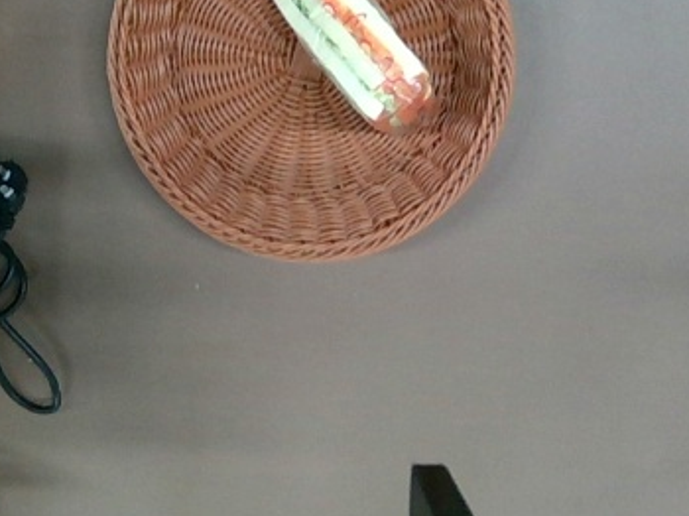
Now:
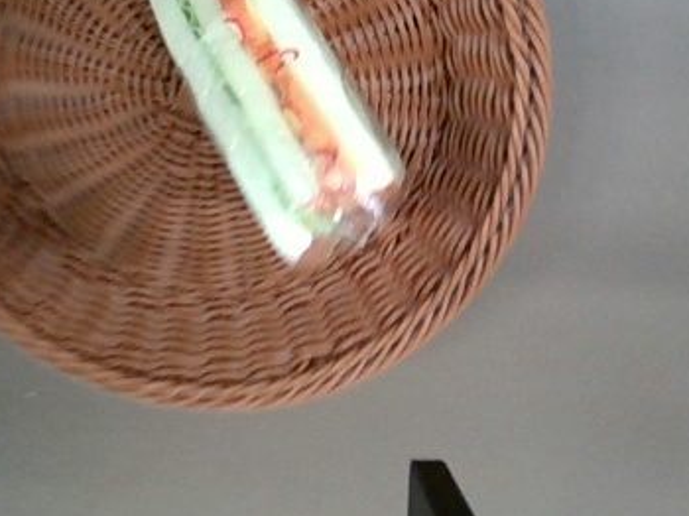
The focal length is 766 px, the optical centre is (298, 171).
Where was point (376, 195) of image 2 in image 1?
[415, 78]
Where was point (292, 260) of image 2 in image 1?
[373, 120]
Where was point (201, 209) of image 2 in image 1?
[309, 136]
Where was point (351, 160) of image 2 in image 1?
[400, 63]
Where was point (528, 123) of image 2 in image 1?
[502, 53]
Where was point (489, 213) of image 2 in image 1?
[485, 113]
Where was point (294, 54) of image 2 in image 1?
[363, 15]
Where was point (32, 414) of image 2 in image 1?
[198, 300]
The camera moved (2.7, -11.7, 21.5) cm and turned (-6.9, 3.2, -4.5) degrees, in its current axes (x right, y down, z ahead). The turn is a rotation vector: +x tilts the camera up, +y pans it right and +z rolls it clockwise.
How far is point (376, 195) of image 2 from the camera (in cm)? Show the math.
Same point in image 1: (415, 78)
Lens distortion: small
With the camera's turn undone = (415, 78) rotated by (6.9, -3.2, 4.5) degrees = (384, -8)
Disparity in y = -8 − 195 = -203 px
Pixels from centre = -8 − 171 = -179 px
Depth = (focal length × move down − pixels from centre × move ahead) / disparity = (766 × (-11.7) − (-179) × 21.5) / (-203) = (-8962.2 − (-3848.5)) / (-203) = -5113.7 / (-203) = 25.2 cm
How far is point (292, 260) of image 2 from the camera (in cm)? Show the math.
Same point in image 1: (373, 120)
Lens distortion: small
With the camera's turn undone = (373, 120) rotated by (6.9, -3.2, 4.5) degrees = (338, 31)
Disparity in y = 31 − 260 = -229 px
Pixels from centre = 31 − 171 = -140 px
Depth = (focal length × move down − pixels from centre × move ahead) / disparity = (766 × (-11.7) − (-140) × 21.5) / (-229) = (-8962.2 − (-3010)) / (-229) = -5952.2 / (-229) = 26.0 cm
